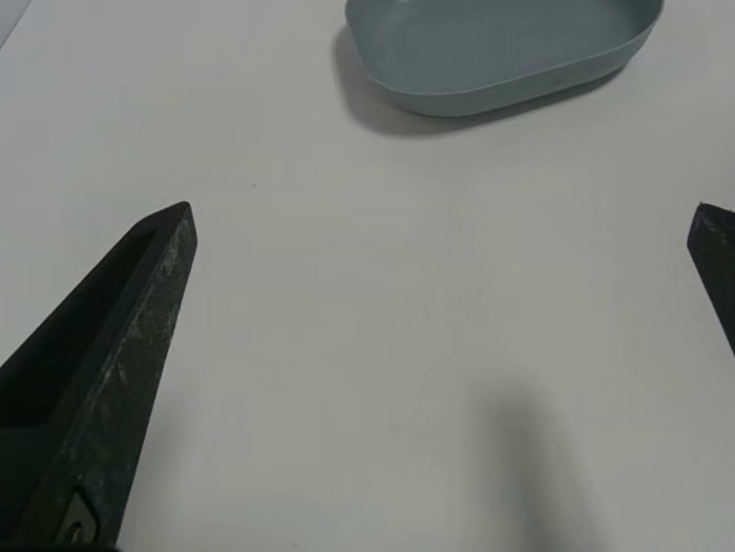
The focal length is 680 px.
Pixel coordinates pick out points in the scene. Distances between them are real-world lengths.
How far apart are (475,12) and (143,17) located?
0.727ft

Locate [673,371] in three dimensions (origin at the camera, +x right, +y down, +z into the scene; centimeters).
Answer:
(8.8, 2.7, 19.5)

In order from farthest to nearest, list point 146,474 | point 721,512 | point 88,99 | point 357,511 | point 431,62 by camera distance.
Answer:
1. point 88,99
2. point 431,62
3. point 146,474
4. point 357,511
5. point 721,512

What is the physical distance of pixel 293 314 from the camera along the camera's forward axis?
0.24m

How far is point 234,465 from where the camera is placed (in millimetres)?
211

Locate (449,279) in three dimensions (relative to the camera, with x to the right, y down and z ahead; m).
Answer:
(0.029, 0.001, 0.236)

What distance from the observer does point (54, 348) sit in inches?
3.40

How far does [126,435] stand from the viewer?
0.295ft

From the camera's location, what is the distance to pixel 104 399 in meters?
0.08

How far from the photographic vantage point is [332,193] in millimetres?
278

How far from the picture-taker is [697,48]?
28.3 centimetres

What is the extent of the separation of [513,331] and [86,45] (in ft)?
1.13

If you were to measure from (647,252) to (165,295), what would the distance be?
0.17 meters

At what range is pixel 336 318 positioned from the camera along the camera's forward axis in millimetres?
237

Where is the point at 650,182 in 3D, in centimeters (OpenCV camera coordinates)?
(10.3, -3.4, 24.2)

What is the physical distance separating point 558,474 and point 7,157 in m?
0.32

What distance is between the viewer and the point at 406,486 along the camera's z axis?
0.635ft

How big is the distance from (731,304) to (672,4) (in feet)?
0.84

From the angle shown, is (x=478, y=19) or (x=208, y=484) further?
(x=478, y=19)

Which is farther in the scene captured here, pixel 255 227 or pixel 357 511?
pixel 255 227

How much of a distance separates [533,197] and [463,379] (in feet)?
0.26

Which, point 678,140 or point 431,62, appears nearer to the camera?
point 678,140

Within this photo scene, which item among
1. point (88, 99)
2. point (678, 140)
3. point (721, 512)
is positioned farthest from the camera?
point (88, 99)
